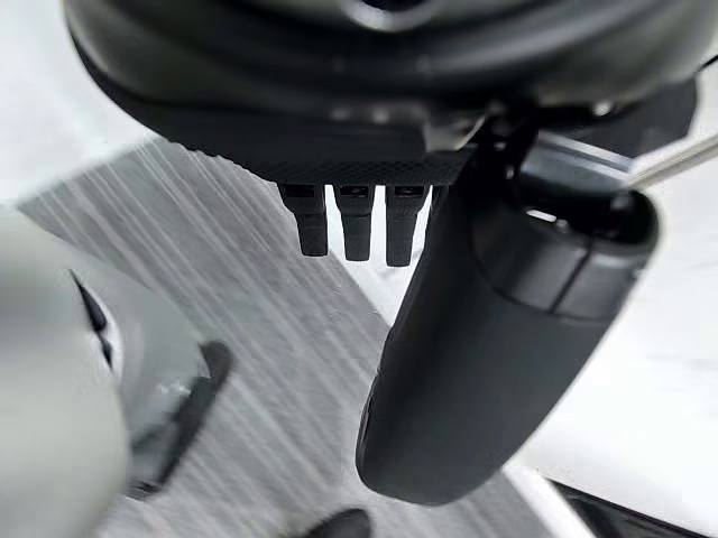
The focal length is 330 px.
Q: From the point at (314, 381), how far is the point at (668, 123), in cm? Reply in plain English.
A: About 59 cm apart.
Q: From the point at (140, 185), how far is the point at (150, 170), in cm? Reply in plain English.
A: About 3 cm apart.
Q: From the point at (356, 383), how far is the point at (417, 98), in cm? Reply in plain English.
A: About 60 cm apart.
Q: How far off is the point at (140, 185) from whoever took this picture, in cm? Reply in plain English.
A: About 56 cm from the camera.
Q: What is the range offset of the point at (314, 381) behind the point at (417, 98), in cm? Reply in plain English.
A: Roughly 54 cm farther from the camera.
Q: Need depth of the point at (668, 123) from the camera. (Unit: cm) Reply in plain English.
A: About 5 cm.
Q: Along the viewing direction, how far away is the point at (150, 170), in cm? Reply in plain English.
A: It's 57 cm away.
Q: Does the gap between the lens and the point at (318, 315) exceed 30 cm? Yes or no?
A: Yes
